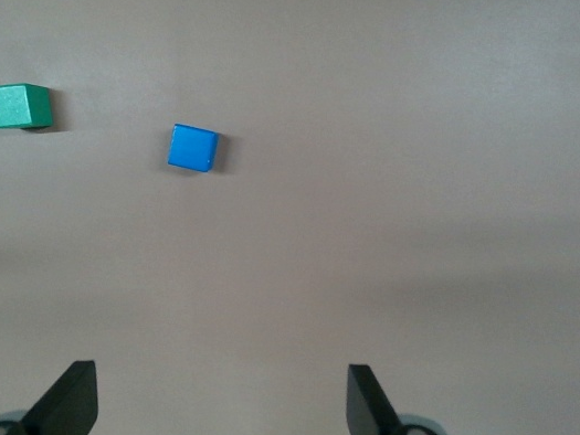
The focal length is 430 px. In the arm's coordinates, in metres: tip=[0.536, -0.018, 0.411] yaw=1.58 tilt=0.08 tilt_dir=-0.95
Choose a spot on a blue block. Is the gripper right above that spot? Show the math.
Blue block: at (193, 145)
Where the gripper would land: (263, 213)
Offset right in the picture ~ -0.082 m
Offset up in the picture ~ 0.091 m
Picture right, in the arm's axes = (cos(yaw), sin(yaw)) = (cos(1.58), sin(1.58)) = (-0.009, 1.000)
Picture up, in the arm's axes = (-sin(yaw), cos(yaw)) = (-1.000, -0.009)
Move = offset right * picture right + offset up * picture up = -0.082 * (-0.009, 1.000) + 0.091 * (-1.000, -0.009) = (-0.090, -0.083) m
Goal = tip + move = (0.536, -0.018) + (-0.090, -0.083) = (0.446, -0.101) m
Length of the move = sqrt((-0.090)**2 + (-0.083)**2) = 0.122 m
Lined up (within 0.02 m)? 0.122 >= 0.02, so no
